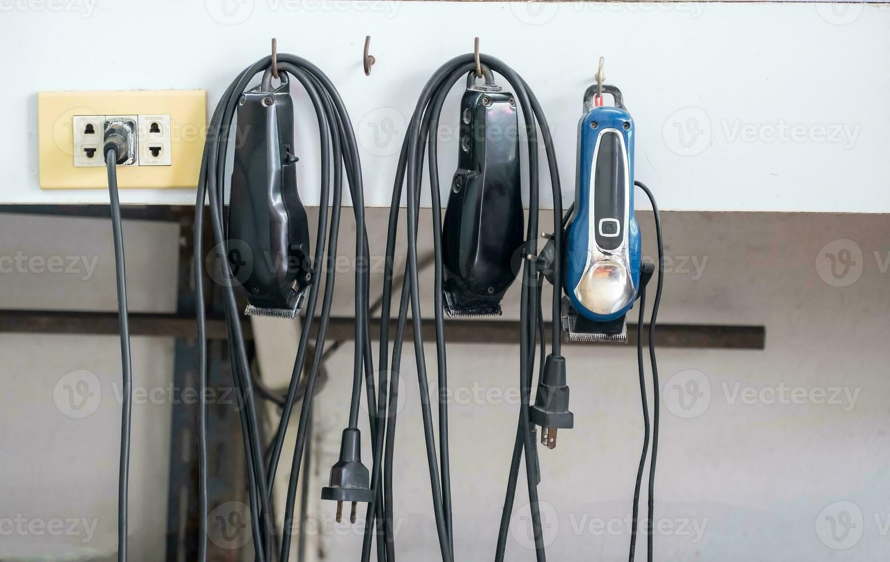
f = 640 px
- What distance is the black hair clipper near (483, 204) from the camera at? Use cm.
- Approximately 45.3 cm
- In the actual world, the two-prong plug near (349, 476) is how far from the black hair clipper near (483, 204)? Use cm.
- Approximately 21.3 cm
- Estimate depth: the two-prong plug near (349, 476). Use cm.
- Approximately 44.6 cm
